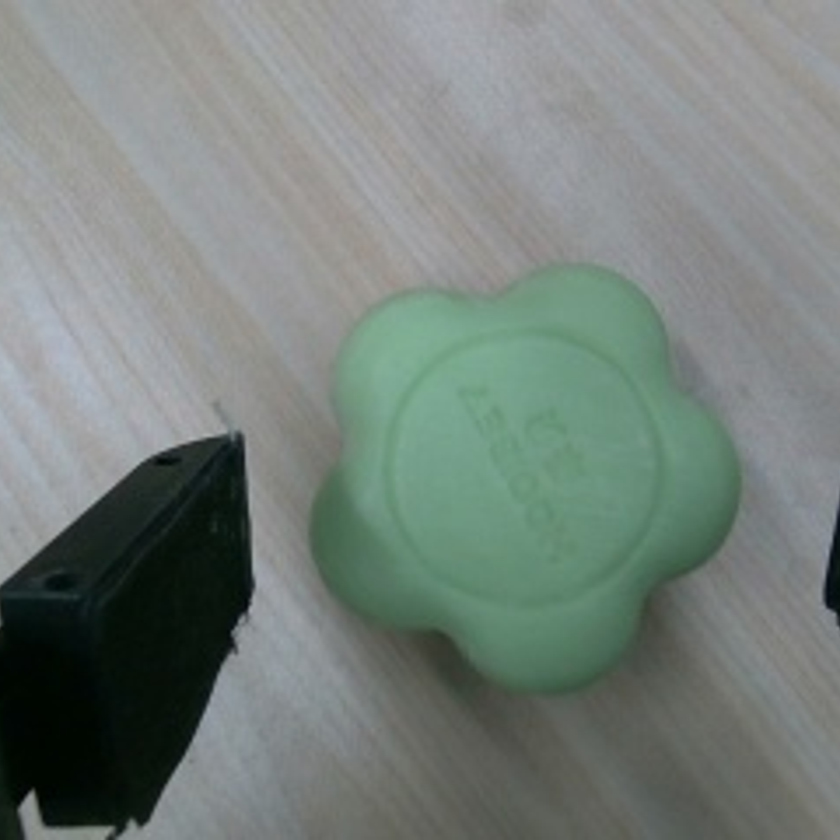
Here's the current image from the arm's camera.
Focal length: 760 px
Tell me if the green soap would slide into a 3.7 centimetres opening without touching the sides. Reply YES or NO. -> NO.
